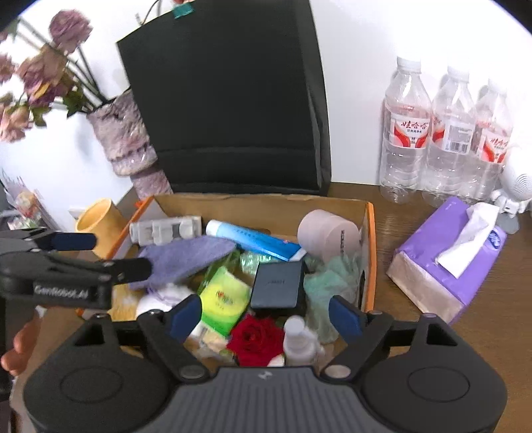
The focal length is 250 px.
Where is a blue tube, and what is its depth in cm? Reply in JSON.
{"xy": [253, 240], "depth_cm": 31.2}
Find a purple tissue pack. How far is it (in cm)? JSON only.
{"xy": [446, 260], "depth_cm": 17.9}
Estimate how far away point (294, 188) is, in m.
0.313
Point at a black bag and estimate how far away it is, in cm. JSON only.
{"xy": [229, 100], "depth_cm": 24.5}
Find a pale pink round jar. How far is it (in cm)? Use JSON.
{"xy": [328, 235], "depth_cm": 25.2}
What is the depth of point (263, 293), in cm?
25.3
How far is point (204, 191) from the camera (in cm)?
37.6
